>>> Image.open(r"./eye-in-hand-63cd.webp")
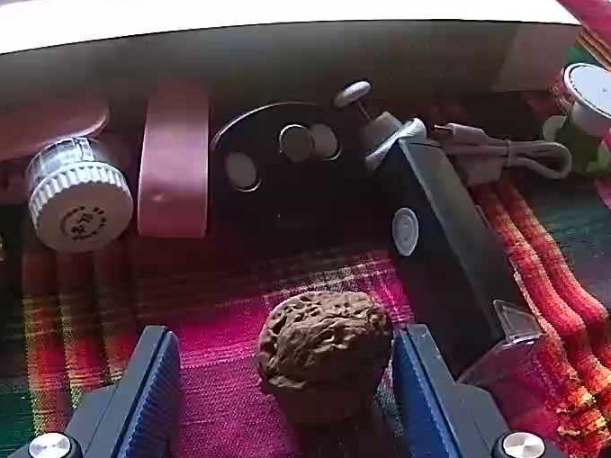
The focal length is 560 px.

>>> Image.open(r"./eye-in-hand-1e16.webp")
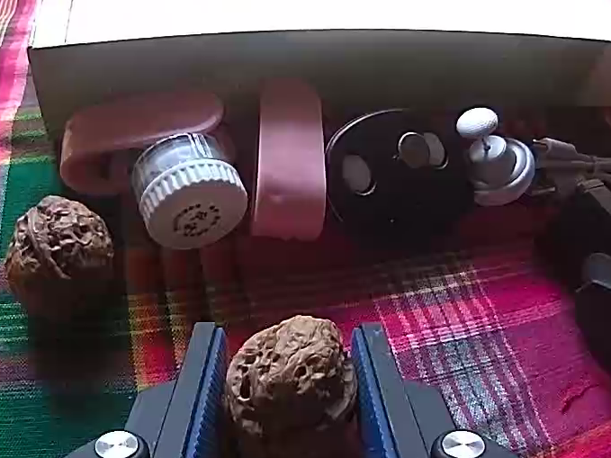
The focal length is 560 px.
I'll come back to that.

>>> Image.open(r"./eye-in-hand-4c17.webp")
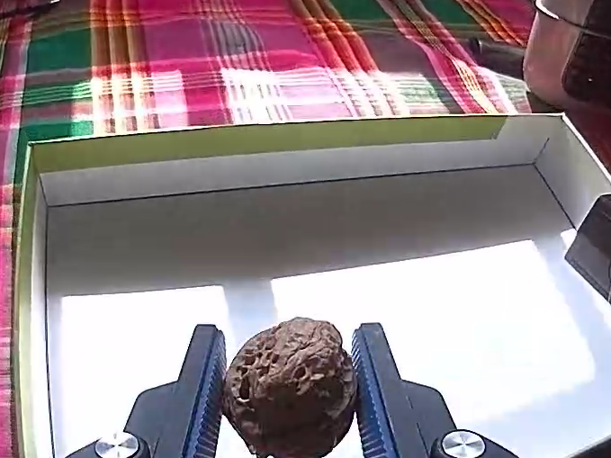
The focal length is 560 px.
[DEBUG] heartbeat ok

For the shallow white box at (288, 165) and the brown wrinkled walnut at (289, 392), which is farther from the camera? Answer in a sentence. The shallow white box lies farther out.
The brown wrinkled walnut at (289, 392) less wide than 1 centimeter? no
